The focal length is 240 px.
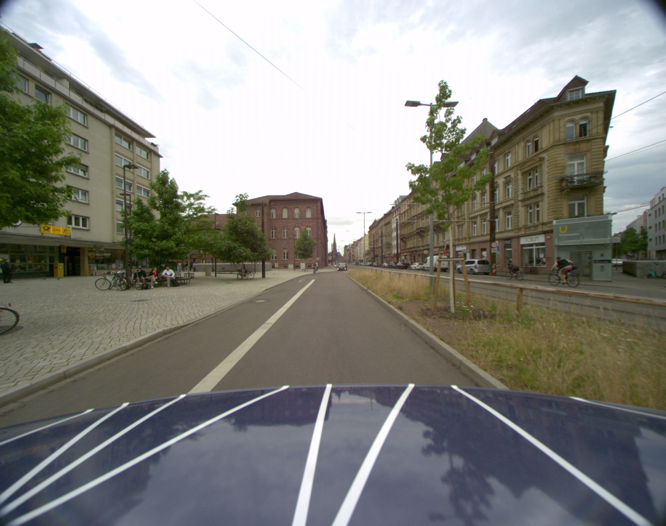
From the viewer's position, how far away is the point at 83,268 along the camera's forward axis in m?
25.5

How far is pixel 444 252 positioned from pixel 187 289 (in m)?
42.0

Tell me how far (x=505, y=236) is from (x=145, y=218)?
1390 inches

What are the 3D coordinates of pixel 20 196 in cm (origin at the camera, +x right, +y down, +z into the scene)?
(-663, -141, 506)

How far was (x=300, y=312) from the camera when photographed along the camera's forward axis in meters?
8.19

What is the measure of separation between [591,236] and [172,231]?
2892cm

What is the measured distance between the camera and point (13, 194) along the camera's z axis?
5.03m

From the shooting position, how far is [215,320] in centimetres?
739

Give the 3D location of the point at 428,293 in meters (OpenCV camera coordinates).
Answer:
(3.87, 1.25, 9.92)

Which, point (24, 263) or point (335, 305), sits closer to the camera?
point (335, 305)

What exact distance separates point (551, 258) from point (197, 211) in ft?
109

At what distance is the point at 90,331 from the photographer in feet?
19.8

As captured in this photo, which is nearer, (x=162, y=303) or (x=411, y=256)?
(x=162, y=303)

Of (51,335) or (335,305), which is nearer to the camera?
(51,335)

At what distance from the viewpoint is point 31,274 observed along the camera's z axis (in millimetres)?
20838

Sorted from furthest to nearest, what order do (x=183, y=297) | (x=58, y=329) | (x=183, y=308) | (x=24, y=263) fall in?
(x=24, y=263) > (x=183, y=297) > (x=183, y=308) > (x=58, y=329)

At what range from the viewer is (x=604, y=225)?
1674cm

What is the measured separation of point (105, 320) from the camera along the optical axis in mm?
7242

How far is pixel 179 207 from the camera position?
17181 mm

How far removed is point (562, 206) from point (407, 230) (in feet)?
144

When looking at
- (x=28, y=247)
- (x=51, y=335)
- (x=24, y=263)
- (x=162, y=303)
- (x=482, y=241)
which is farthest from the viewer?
(x=482, y=241)

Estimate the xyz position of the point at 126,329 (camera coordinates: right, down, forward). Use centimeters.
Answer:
(-521, 169, 607)

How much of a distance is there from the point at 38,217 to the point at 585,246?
90.2 feet
